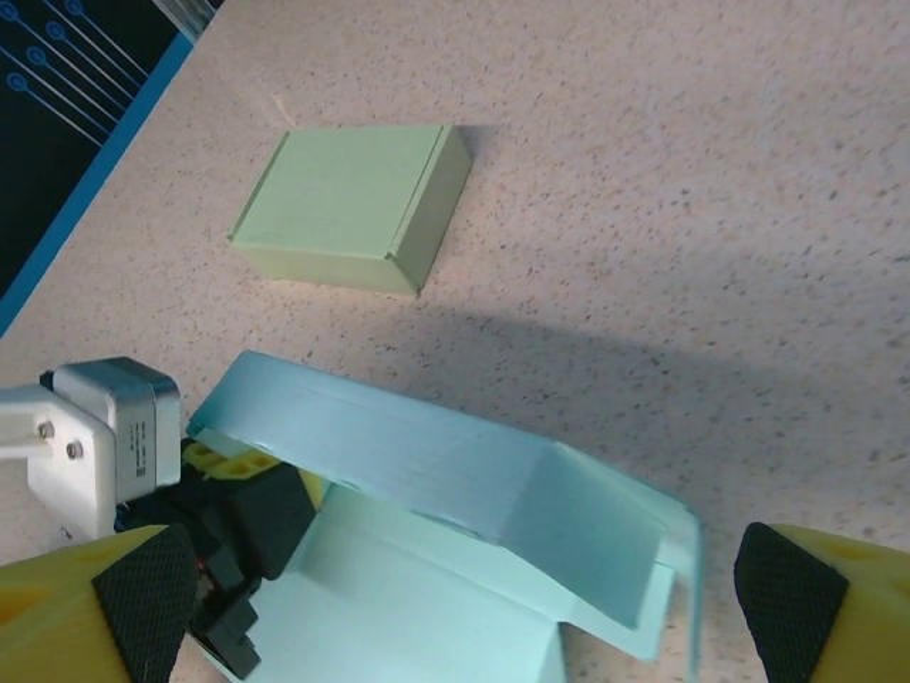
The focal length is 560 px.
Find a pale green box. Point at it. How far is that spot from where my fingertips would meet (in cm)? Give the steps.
Where the fingertips would meet: pixel (465, 554), depth ≈ 9.3 cm
Pale green box: pixel (349, 207), depth ≈ 36.5 cm
Ahead = object depth - fingertip depth = 36.5 - 9.3 = 27.2 cm
Right of the fingertips ≈ -7.2 cm
Down from the fingertips ≈ -12.6 cm
Straight-line distance = √(ahead² + right² + down²) = √(27.2² + (-7.2)² + (-12.6)²) = 30.8 cm
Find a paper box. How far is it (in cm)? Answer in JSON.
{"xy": [457, 586], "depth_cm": 26.6}
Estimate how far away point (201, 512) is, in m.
0.219
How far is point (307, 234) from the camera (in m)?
0.370
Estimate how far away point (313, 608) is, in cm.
28.9
